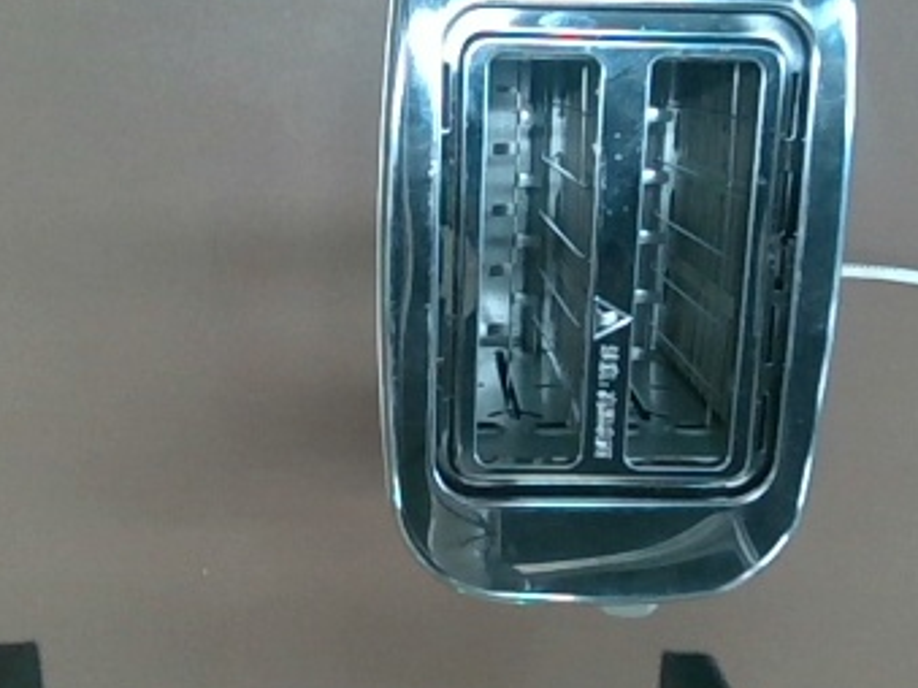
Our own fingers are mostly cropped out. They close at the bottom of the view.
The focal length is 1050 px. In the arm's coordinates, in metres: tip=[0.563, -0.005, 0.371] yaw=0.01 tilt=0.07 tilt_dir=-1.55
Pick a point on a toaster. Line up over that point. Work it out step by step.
Toaster: at (621, 304)
Spot straight below the gripper: (391, 363)
Offset right in the picture ≈ 0.077 m
Offset up in the picture ≈ 0.020 m
Picture right, in the arm's axes = (cos(yaw), sin(yaw)) = (cos(0.01), sin(0.01)) = (1.000, 0.010)
Picture up, in the arm's axes = (-sin(yaw), cos(yaw)) = (-0.010, 1.000)
Move = offset right × picture right + offset up × picture up = 0.077 × (1.000, 0.010) + 0.020 × (-0.010, 1.000) = (0.077, 0.021) m
Goal = tip + move = (0.563, -0.005) + (0.077, 0.021) = (0.640, 0.016) m
Distance to move = √(0.077² + 0.021²) = 0.080 m
Lined up to begin with (within 0.02 m)? 0.080 ≥ 0.02, so no
